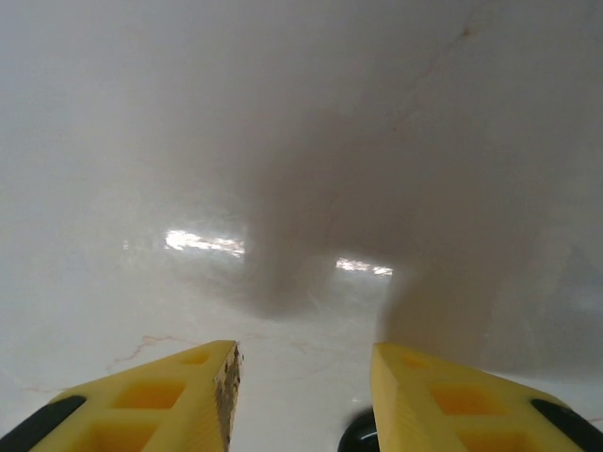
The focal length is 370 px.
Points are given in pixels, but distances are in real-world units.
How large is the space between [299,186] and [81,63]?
2.17 inches

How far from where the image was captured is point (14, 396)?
16.2cm

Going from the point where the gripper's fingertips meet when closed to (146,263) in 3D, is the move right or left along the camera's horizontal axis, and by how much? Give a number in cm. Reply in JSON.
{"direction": "left", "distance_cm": 4.5}

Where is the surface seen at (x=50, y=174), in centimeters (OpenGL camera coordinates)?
(-6.6, 1.3, -9.8)

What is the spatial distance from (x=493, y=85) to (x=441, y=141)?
13 millimetres

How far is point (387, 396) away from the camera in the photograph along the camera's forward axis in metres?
0.08

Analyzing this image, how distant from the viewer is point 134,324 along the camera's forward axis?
4.64 inches

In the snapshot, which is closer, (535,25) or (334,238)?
(535,25)

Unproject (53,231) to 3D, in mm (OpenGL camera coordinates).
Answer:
(-72, -2, -107)

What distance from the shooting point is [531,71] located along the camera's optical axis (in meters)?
0.06

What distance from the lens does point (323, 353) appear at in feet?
0.34

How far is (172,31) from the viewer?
0.07m

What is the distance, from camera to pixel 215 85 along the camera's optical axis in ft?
0.25

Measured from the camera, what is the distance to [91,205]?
0.10 meters

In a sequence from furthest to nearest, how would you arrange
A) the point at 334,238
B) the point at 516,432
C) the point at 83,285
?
the point at 83,285 > the point at 334,238 > the point at 516,432

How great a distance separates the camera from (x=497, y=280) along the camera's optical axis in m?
0.08

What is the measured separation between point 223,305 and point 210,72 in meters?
0.06

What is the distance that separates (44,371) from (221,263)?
0.348ft

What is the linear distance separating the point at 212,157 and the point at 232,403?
0.06 m

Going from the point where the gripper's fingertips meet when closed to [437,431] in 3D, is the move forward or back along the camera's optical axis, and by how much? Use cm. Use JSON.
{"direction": "back", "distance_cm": 3.9}

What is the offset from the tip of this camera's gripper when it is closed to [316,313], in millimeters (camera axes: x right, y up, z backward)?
(3, 11, -3)

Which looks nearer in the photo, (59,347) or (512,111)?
(512,111)

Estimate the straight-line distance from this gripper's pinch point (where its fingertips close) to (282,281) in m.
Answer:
0.02

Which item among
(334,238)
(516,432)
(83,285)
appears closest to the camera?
(516,432)

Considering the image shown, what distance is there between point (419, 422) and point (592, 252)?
0.05 metres

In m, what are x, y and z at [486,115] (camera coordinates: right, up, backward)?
(0.034, 0.020, -0.066)

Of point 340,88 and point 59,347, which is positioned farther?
point 59,347
